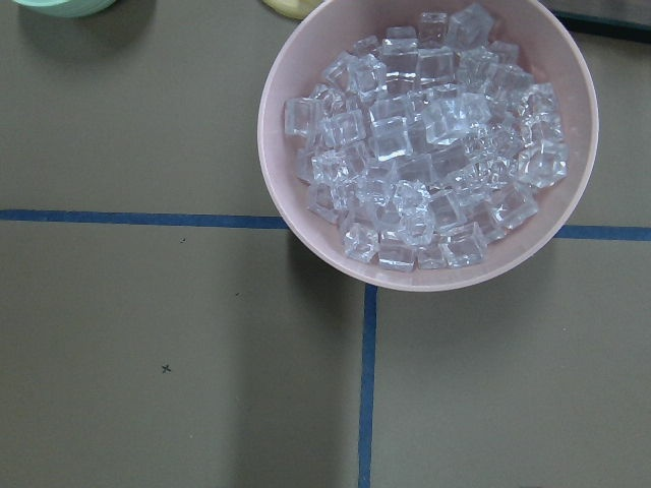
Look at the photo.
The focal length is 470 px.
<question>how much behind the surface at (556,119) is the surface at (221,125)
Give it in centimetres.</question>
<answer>9.9 centimeters.</answer>
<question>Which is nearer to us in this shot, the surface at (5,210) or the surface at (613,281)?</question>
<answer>The surface at (613,281).</answer>
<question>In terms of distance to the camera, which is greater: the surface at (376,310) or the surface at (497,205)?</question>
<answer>The surface at (376,310).</answer>
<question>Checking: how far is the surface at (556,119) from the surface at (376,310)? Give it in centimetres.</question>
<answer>18.7 centimeters.</answer>
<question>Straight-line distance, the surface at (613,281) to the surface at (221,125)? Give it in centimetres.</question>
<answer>33.9 centimeters.</answer>
